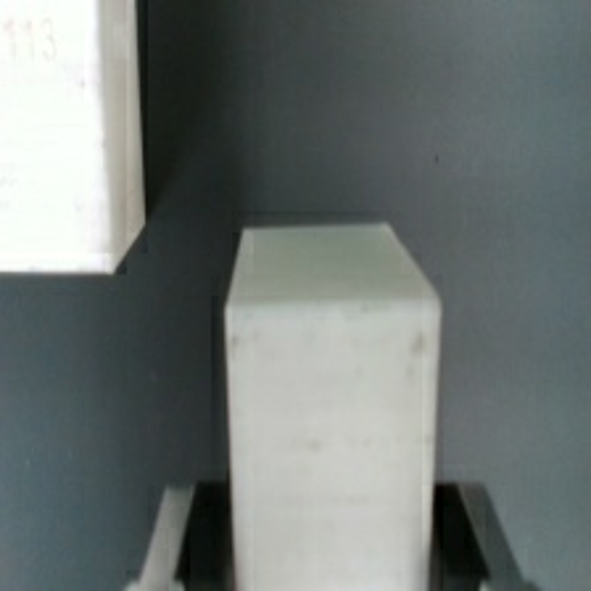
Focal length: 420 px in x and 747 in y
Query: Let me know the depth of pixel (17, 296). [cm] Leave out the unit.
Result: 13.4
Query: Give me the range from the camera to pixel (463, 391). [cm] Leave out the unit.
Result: 15.4
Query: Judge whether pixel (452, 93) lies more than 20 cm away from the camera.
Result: No
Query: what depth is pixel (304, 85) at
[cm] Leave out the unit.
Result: 13.1
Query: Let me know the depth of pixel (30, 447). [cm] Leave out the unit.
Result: 14.3
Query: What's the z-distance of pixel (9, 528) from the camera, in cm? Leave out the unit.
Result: 14.8
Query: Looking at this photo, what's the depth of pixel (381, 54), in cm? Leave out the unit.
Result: 13.1
